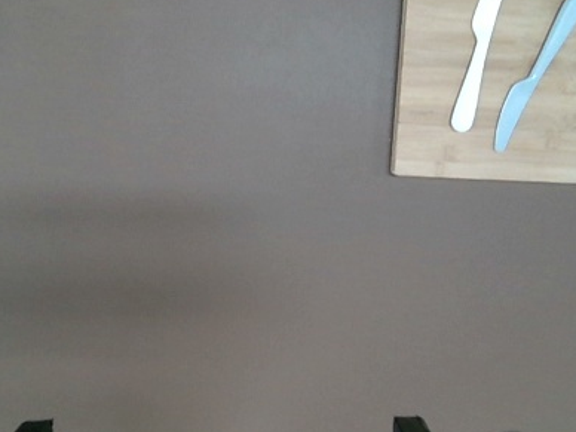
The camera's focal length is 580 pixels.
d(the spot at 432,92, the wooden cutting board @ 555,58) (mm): 133
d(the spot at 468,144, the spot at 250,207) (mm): 239
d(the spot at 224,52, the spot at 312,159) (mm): 144
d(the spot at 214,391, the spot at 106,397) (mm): 123
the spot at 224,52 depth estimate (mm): 592
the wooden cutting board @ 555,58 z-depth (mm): 605
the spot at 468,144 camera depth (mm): 612
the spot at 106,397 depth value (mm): 643
